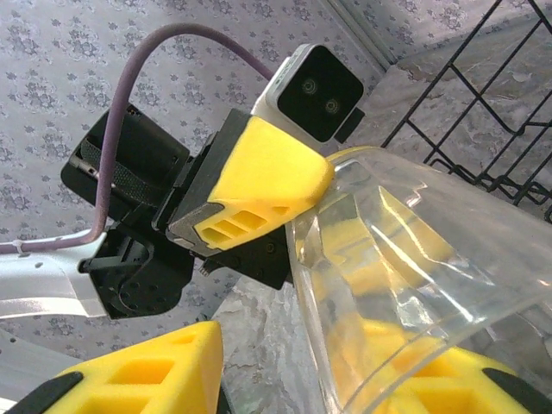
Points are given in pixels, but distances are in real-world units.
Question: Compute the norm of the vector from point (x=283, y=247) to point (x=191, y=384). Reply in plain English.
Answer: approx 0.120 m

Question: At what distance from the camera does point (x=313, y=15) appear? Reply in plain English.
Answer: Estimated at 0.725 m.

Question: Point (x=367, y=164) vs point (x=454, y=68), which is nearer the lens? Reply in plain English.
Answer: It looks like point (x=367, y=164) is nearer.

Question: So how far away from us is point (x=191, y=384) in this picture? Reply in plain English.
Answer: It's 0.065 m away.

